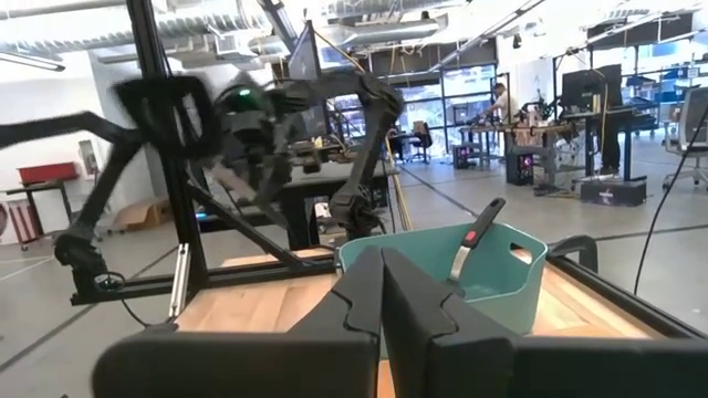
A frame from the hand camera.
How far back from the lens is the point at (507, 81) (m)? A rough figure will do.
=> Approx. 5.02 m
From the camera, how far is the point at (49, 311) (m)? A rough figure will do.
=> Approx. 2.66 m
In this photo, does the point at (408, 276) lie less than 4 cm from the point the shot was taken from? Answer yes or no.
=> No
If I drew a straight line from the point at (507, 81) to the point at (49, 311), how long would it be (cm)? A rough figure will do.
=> Approx. 563 cm
